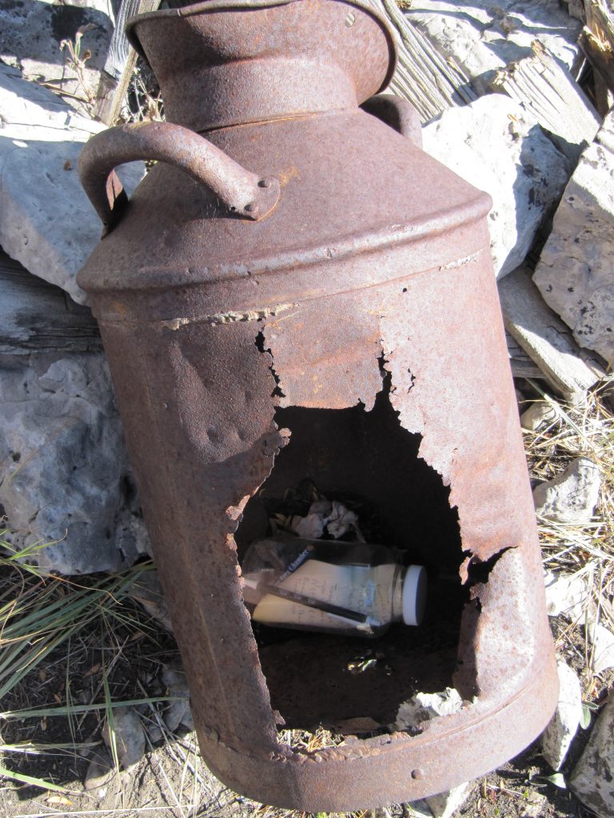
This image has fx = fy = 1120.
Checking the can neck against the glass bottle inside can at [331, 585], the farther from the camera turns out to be the glass bottle inside can.
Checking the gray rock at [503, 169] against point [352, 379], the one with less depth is point [352, 379].
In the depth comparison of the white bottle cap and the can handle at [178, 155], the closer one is the can handle.
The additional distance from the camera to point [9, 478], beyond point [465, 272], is 17.0 centimeters.
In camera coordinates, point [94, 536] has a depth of 101.6 centimeters.
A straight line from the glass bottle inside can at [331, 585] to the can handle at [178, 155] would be 40.9 centimeters long.
